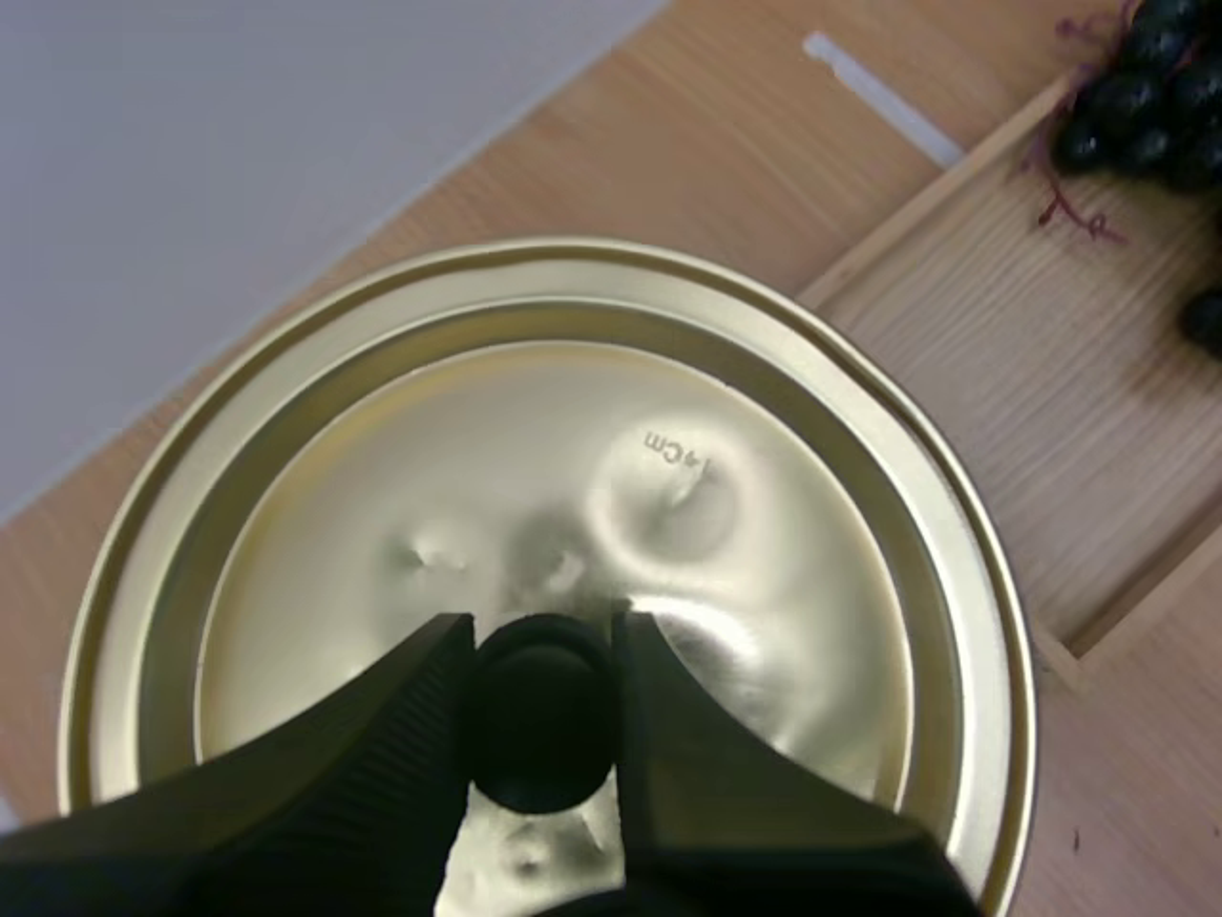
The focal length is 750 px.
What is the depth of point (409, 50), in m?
0.33
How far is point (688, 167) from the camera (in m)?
0.31
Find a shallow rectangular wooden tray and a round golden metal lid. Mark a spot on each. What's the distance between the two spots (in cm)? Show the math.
Shallow rectangular wooden tray: pixel (1033, 339), depth: about 27.7 cm
Round golden metal lid: pixel (506, 430), depth: about 14.7 cm
Offset across the image: about 18.1 cm
Depth offset = 27.7 - 14.7 = 13.0 cm
Total distance = sqrt(offset across the image^2 + depth offset^2) = sqrt(18.1^2 + 13.0^2) = 22.3 cm
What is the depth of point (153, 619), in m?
0.14
